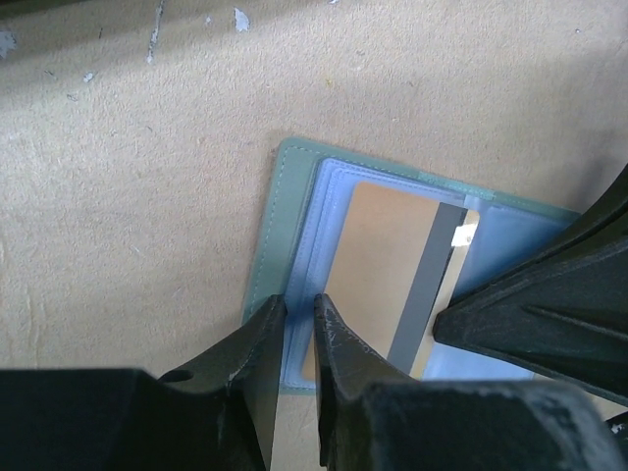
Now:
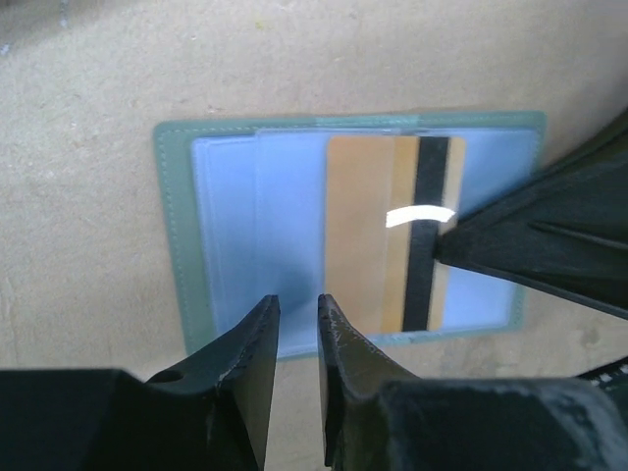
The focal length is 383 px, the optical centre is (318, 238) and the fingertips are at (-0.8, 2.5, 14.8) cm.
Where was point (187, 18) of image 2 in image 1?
[265, 68]
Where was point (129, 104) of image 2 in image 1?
[197, 141]
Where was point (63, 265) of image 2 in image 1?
[103, 294]
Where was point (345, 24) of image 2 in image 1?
[404, 90]
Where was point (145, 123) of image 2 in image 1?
[210, 160]
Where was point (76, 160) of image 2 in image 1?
[135, 189]
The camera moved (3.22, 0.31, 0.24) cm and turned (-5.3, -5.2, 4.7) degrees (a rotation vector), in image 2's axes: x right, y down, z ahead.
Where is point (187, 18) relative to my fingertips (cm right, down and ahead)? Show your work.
In image 1: (265, 68)
Lens distortion: small
With the camera's turn undone = (265, 68) rotated by (5.3, 5.2, -4.7) degrees = (283, 29)
Shift in x = 283 - 187 = 96 px
Pixels from centre = 283 - 318 = -35 px
Depth = (focal length * move right - pixels from centre * move ahead) / shift = (383 * 3.22 - (-35) * 0.24) / 96 = (1233.26 - (-8.4)) / 96 = 1241.66 / 96 = 12.9 cm
Right of the camera = (x - centre x) * depth / focal length = (187 - 318) * 12.9 / 383 = -4.4 cm
Down from the camera = (y - centre y) * depth / focal length = (18 - 238) * 12.9 / 383 = -7.4 cm
From the fingertips = (right, down, depth) - fingertips = (-4.4, -7.4, 12.9) - (-0.8, 2.5, 14.8) = (-3.6, -9.9, -1.9) cm
Would closing now pinch that exact spot? no
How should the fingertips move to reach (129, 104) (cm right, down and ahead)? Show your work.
In image 1: (197, 141)
Lens distortion: small
With the camera's turn undone = (197, 141) rotated by (5.3, 5.2, -4.7) degrees = (223, 114)
Shift in x = 223 - 129 = 94 px
Pixels from centre = 223 - 318 = -95 px
Depth = (focal length * move right - pixels from centre * move ahead) / shift = (383 * 3.22 - (-95) * 0.24) / 94 = (1233.26 - (-22.8)) / 94 = 1256.06 / 94 = 13.4 cm
Right of the camera = (x - centre x) * depth / focal length = (129 - 318) * 13.4 / 383 = -6.6 cm
Down from the camera = (y - centre y) * depth / focal length = (104 - 238) * 13.4 / 383 = -4.7 cm
From the fingertips = (right, down, depth) - fingertips = (-6.6, -4.7, 13.4) - (-0.8, 2.5, 14.8) = (-5.8, -7.2, -1.4) cm
Would closing now pinch that exact spot? no
